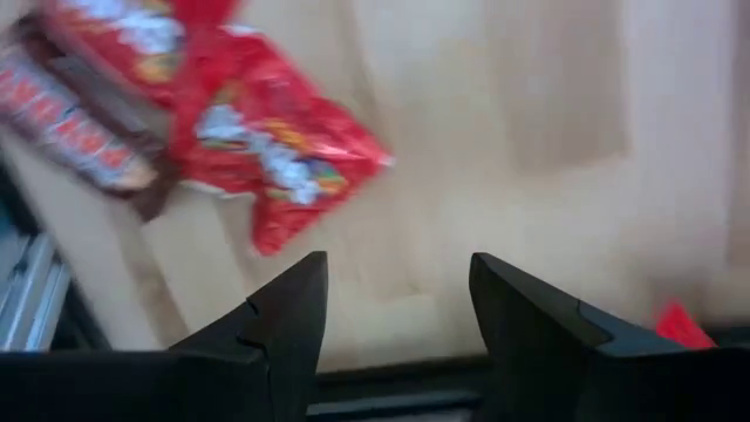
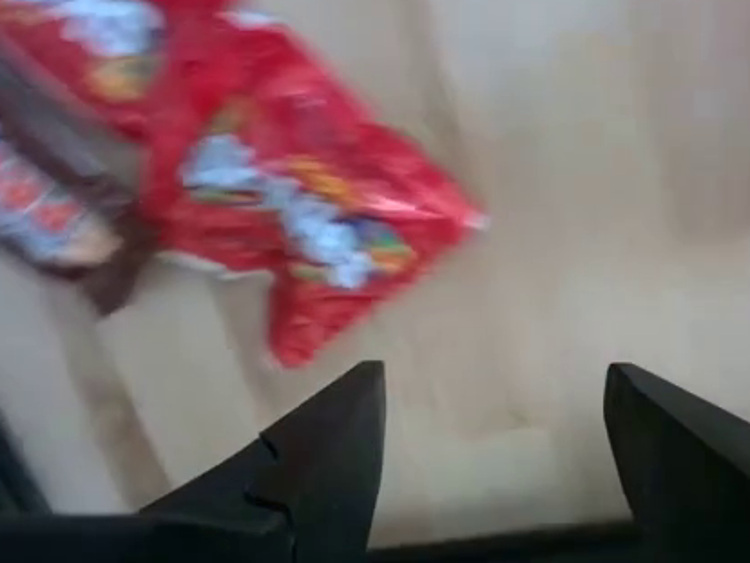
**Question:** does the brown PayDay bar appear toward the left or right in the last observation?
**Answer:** left

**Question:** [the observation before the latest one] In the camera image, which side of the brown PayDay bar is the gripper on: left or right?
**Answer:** right

